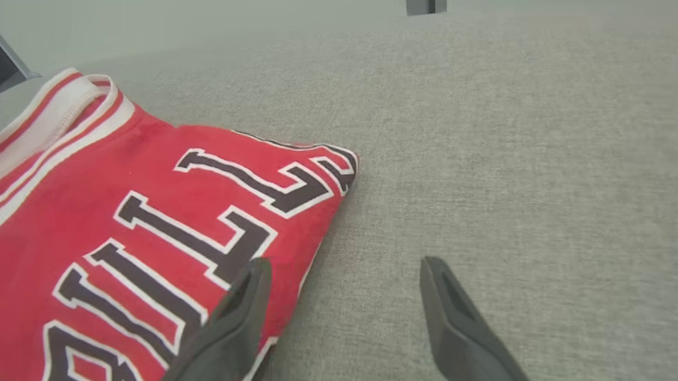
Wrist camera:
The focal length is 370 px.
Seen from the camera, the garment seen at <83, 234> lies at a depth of 5.2 in.
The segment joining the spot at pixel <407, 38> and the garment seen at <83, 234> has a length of 9.8 in.
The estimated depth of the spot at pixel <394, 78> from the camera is 9.6 in.
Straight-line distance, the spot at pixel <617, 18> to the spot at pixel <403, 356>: 10.8 in.
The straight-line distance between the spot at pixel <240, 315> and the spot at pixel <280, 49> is 11.6 in.
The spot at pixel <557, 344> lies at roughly 4.4 in from the camera.
